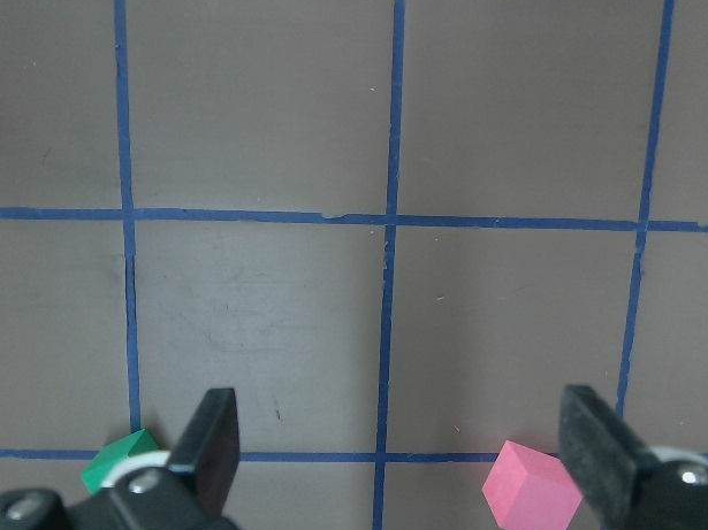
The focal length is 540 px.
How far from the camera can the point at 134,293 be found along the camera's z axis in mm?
503

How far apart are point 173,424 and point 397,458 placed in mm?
224

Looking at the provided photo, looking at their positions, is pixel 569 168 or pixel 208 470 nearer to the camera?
pixel 208 470

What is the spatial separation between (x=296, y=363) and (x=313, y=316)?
0.164ft

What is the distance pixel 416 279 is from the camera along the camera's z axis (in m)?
0.51

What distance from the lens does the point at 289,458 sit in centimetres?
53.7

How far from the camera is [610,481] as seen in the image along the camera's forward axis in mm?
113

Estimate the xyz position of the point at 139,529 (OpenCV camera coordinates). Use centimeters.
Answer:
(-3.4, 4.2, 8.5)

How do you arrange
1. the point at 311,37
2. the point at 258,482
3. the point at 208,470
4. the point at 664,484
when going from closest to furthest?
the point at 664,484, the point at 208,470, the point at 311,37, the point at 258,482

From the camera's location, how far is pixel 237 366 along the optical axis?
0.52m

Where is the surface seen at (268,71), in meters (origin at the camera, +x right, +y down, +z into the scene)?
(-0.075, -0.170, 0.474)

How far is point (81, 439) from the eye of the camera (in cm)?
52.5

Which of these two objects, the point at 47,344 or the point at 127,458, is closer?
the point at 127,458

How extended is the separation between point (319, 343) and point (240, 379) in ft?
0.28

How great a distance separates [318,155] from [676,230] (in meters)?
0.35

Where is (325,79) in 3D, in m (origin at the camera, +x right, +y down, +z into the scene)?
(-0.025, -0.164, 0.477)

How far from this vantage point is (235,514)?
0.55 metres

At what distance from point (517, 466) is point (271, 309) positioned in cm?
27.3

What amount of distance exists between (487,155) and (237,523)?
43.9cm

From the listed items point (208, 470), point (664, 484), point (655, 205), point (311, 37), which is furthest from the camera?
point (655, 205)

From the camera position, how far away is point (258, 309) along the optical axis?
510mm

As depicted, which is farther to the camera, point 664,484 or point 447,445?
point 447,445

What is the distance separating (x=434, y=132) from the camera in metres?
0.49
